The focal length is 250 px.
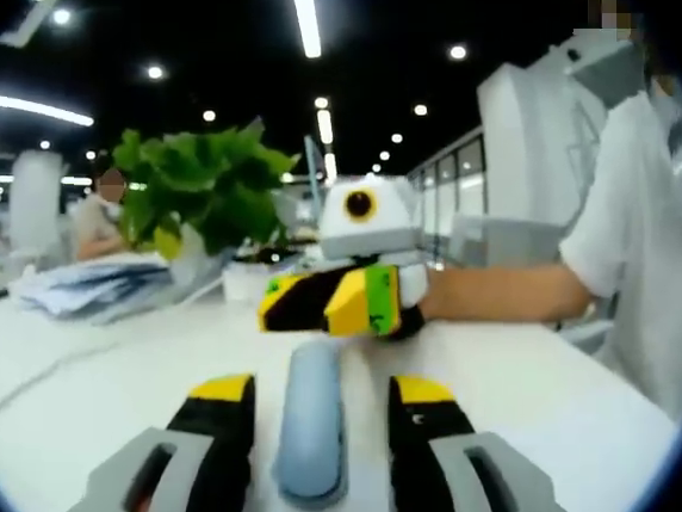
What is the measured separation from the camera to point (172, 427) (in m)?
0.057

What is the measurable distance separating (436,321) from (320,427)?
23.0cm

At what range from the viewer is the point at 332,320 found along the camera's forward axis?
0.311 ft

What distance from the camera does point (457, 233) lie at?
606 millimetres

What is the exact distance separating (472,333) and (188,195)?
0.372m

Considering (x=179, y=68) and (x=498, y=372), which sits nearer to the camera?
(x=498, y=372)

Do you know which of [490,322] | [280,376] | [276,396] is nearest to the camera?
[276,396]

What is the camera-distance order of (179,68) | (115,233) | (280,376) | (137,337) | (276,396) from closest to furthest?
(276,396)
(280,376)
(137,337)
(115,233)
(179,68)

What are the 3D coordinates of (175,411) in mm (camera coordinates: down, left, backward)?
(93, 98, -108)

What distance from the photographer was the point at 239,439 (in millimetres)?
62

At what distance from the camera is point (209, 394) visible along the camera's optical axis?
81mm

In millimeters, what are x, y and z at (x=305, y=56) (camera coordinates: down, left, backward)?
(-2399, 394, -2356)

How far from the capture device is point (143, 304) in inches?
10.27

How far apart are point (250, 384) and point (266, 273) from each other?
0.736 ft

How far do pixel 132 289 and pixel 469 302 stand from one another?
455 mm

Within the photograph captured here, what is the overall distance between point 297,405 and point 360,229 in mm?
146

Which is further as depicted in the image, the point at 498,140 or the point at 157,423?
the point at 498,140

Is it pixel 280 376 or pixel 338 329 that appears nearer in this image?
pixel 338 329

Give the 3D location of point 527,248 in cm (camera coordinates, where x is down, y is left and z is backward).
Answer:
(-1.9, -45.0, -49.4)

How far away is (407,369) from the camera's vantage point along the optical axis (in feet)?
0.576

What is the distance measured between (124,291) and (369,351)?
13.38 inches

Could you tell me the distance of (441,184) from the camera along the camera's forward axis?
498.2cm

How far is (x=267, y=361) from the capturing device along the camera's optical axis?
0.606 feet
